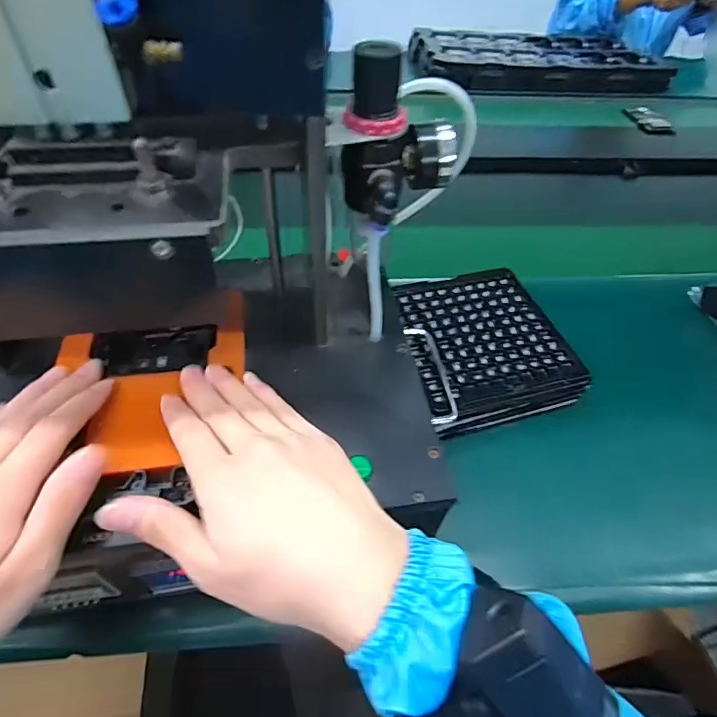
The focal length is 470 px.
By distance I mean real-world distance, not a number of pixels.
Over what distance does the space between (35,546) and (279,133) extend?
0.238m

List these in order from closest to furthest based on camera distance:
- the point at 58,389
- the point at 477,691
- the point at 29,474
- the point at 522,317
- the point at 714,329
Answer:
the point at 477,691 → the point at 29,474 → the point at 58,389 → the point at 522,317 → the point at 714,329

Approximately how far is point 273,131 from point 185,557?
0.218m

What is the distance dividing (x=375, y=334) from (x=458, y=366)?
119mm

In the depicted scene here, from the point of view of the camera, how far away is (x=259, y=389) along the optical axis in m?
0.280

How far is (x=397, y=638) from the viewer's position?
0.186 meters

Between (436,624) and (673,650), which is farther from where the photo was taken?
(673,650)

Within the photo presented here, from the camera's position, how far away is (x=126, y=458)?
25.6 cm

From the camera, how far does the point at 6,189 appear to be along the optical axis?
19.4cm

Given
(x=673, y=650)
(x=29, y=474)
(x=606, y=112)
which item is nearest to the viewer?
(x=29, y=474)

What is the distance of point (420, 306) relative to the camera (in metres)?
0.478

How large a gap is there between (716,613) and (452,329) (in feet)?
3.266

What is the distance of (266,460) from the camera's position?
0.716ft

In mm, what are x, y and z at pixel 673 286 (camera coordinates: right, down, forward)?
(380, -86, 562)

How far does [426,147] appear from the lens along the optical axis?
281 mm

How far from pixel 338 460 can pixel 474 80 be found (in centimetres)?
111.2

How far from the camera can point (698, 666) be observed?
0.704 m

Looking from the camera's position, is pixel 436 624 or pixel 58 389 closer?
pixel 436 624

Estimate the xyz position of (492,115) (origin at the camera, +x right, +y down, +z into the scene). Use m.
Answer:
(0.302, -0.546, 1.044)

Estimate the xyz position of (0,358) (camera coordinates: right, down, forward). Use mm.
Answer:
(-239, 0, 311)

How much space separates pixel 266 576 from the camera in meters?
0.201

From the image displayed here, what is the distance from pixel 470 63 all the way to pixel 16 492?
3.777 feet

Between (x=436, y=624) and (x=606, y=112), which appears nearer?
(x=436, y=624)
